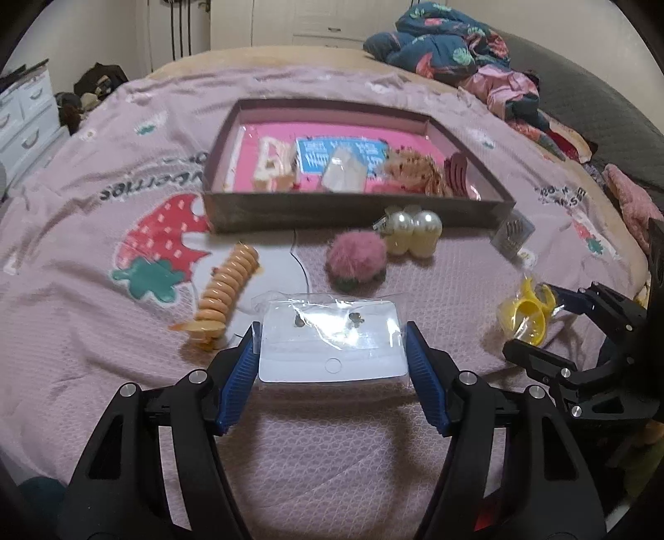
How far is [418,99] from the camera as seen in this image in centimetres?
49.6

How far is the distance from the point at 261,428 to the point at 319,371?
5.2 centimetres

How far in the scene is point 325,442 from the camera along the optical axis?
0.11m

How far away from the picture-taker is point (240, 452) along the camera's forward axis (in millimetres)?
97

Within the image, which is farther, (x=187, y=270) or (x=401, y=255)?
(x=401, y=255)

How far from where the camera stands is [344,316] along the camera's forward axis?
11.5 cm

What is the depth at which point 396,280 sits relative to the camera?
7.00 inches

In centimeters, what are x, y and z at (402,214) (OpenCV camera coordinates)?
(5.1, -3.7, 17.7)

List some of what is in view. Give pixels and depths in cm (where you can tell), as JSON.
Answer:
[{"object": "open brown box", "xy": [357, 216], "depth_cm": 19.6}, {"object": "pink pompom", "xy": [357, 260], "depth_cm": 15.2}, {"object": "orange spiral hair tie", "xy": [224, 291]}]

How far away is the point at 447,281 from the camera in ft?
0.61

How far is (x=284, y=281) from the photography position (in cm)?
16.5

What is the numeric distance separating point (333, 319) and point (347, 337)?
0.035 ft

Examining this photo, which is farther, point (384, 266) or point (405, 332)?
point (384, 266)

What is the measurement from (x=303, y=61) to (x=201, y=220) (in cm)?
88.8

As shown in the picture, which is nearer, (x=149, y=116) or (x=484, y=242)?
(x=484, y=242)

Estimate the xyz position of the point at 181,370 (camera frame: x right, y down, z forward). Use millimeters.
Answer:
(-84, 59, 116)

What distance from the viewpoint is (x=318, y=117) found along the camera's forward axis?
1.070ft

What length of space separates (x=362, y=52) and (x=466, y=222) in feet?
5.64
